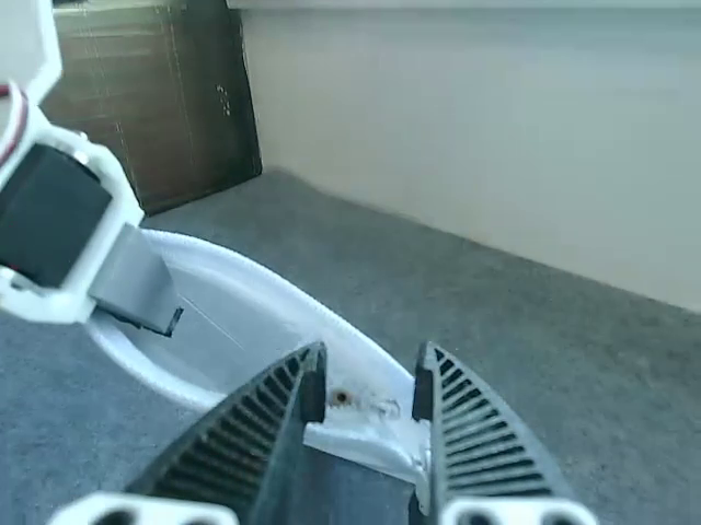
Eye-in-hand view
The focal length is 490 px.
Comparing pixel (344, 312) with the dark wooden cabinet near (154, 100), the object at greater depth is the dark wooden cabinet near (154, 100).
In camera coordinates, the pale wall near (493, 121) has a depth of 491 mm.
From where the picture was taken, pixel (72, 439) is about 339 mm away.
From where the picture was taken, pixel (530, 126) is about 466 mm away.
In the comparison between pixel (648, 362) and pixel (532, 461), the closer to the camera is pixel (532, 461).
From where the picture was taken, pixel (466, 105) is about 505 mm away.
